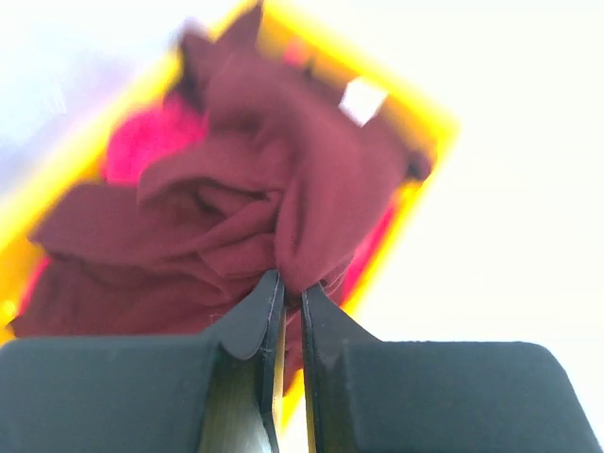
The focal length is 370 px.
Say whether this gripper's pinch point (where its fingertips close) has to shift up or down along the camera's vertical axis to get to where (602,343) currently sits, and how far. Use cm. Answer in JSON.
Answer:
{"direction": "down", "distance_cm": 9.6}

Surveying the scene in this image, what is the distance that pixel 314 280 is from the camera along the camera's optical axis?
12.4cm

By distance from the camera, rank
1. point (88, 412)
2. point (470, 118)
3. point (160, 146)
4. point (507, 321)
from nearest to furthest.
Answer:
point (88, 412), point (160, 146), point (470, 118), point (507, 321)

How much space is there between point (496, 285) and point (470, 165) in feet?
0.408

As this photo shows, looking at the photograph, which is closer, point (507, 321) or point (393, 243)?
point (393, 243)

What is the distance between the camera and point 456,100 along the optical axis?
331 mm

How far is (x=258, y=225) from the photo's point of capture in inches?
5.99

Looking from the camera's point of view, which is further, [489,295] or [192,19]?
[489,295]

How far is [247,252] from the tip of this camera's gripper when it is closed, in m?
0.020

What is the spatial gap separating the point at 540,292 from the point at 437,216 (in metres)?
0.130

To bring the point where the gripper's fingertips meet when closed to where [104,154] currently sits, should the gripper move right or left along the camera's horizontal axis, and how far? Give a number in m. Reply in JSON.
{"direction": "left", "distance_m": 0.146}

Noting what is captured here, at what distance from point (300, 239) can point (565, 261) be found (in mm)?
389

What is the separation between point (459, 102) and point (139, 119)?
0.273 m

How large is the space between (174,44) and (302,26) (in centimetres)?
12.6

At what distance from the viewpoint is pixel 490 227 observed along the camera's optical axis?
1.291 feet

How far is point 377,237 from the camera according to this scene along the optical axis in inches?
12.41

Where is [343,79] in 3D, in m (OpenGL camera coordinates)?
(0.047, 0.145, -0.356)

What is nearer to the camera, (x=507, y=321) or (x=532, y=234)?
(x=507, y=321)

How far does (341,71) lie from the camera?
0.355 metres

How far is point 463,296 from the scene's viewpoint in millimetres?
361

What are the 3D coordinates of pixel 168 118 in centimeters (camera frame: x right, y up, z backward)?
(-9.7, 8.6, -28.4)

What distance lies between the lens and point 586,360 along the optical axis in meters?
0.360

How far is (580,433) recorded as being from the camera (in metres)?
0.028

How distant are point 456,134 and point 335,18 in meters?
0.155

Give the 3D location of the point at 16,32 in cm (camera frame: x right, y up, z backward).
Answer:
(-21.0, 14.9, -27.7)

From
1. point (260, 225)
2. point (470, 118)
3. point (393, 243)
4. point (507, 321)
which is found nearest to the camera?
point (260, 225)

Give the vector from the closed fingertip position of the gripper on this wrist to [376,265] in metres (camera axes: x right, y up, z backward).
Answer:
(0.067, -0.011, -0.147)
